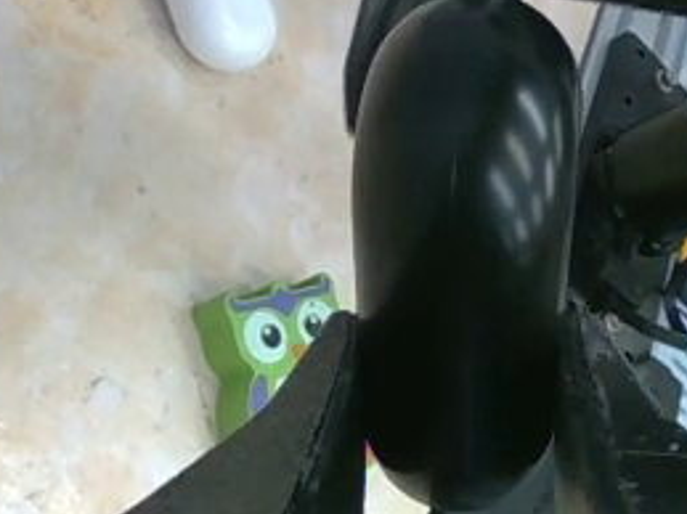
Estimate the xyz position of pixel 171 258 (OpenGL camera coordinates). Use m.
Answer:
(-0.057, 0.000, -0.394)

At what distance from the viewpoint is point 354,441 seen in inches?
4.68

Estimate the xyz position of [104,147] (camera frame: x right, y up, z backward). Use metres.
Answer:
(-0.078, 0.037, -0.390)

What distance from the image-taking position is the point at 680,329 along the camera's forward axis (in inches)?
22.08

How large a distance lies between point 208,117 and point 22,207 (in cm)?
8.3

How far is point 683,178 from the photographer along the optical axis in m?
0.516

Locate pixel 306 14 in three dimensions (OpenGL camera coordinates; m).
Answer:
(-0.014, 0.100, -0.471)

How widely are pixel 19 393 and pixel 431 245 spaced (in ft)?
0.845

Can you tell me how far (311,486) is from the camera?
94 mm

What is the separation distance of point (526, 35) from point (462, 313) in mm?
30

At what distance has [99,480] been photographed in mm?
355

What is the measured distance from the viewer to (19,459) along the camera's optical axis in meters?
0.342

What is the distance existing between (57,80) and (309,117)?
0.344 ft

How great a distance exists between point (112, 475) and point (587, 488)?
0.278 meters

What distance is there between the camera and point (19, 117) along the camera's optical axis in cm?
37.3

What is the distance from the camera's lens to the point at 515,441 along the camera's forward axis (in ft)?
0.417

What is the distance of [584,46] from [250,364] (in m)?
0.310

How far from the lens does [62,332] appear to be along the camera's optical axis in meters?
0.361
